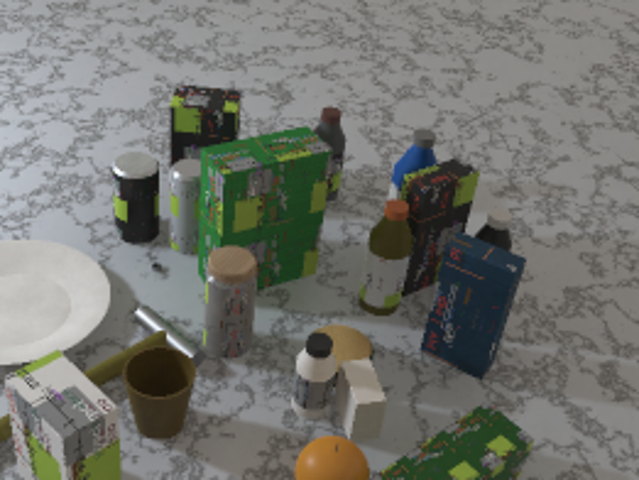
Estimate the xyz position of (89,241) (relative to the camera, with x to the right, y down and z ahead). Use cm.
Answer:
(-33.5, 0.2, 127.6)

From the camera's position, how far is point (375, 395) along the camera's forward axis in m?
1.008

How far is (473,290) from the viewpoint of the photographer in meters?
1.075

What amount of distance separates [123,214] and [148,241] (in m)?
0.058

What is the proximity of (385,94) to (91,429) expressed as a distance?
1.075 m

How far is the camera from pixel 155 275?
1231 mm

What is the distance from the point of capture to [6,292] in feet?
3.816

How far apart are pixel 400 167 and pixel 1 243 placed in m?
0.566

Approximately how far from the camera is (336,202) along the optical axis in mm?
1423

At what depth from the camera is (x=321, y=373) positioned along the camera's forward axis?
1011 mm

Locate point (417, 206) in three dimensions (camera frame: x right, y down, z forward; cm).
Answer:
(12.5, -4.2, 116.7)

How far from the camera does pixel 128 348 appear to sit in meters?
1.077

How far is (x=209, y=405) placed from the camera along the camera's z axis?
3.450 ft

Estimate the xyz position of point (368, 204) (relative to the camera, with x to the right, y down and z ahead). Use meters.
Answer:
(0.076, -0.055, 1.427)

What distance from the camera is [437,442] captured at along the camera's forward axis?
0.963 metres
